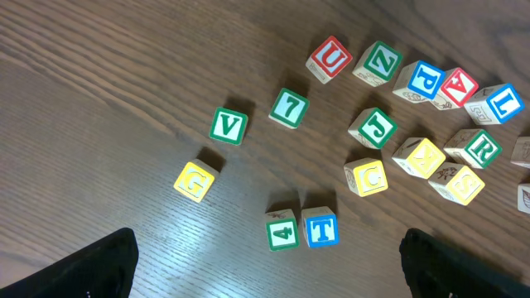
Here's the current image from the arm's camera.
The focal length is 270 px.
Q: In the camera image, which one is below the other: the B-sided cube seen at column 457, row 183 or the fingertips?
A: In the camera image, the fingertips are below the B-sided cube seen at column 457, row 183.
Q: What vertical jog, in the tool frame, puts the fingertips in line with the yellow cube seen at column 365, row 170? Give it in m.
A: It's 0.061 metres down in the gripper's frame.
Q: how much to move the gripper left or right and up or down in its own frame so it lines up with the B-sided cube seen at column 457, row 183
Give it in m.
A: Shift 0.190 metres right and 0.075 metres down.
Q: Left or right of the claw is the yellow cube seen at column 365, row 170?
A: Right, I think.
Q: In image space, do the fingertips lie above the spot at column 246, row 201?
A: Nope.
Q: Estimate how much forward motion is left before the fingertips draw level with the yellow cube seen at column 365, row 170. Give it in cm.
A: That'd be 15.6 centimetres.
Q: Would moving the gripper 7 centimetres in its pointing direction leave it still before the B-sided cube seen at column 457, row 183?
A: Yep
